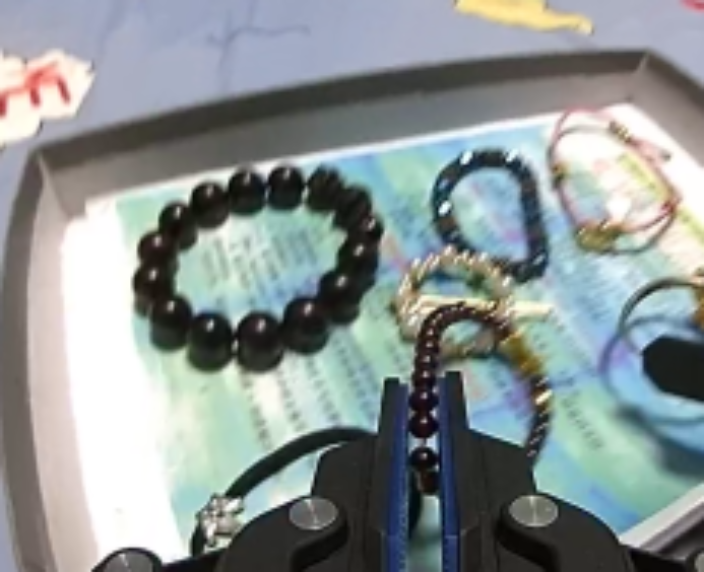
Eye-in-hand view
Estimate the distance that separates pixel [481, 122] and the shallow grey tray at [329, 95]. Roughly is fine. 7 cm.
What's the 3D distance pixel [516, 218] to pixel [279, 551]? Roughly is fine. 18 cm.
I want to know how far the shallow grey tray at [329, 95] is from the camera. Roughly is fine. 23 cm.
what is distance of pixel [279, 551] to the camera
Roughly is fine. 7 cm.
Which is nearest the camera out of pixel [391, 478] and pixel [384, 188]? Pixel [391, 478].
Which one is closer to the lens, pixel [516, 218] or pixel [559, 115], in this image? Pixel [516, 218].
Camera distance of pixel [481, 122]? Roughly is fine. 26 cm.
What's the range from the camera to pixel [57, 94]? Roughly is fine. 26 cm.
